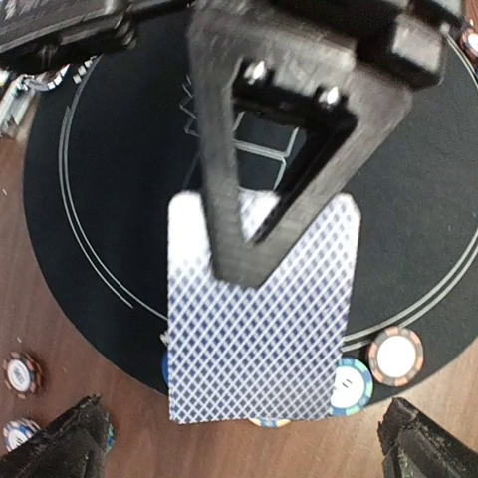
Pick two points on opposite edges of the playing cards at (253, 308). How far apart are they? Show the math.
Real span ≈ 6.3 cm
Opposite edges: (167, 306), (347, 312)
Apparent span = √((347 − 167)² + (312 − 306)²) = 180 px
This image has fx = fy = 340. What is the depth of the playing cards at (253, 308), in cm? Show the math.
Distance from the camera = focal length × real span ÷ apparent span = 340 × 6.3 ÷ 180 = 11.9 cm
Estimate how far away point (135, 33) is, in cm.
9.8
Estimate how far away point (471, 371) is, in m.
0.199
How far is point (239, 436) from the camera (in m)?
0.213
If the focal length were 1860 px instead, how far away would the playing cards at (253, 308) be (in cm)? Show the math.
Distance from the camera = focal length × real span ÷ apparent span = 1860 × 6.3 ÷ 180 = 65.1 cm
